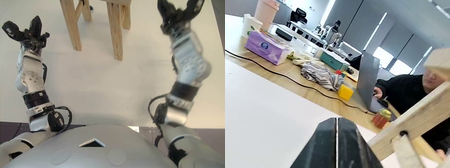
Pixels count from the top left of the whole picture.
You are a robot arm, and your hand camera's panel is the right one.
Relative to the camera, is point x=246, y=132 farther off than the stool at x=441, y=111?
Yes.

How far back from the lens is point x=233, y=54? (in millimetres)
484 millimetres.

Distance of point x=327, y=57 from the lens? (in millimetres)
1153 millimetres.

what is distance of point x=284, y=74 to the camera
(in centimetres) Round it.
57 centimetres.

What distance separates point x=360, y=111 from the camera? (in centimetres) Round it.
64 centimetres.

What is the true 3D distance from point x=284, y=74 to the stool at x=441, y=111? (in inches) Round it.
20 inches.

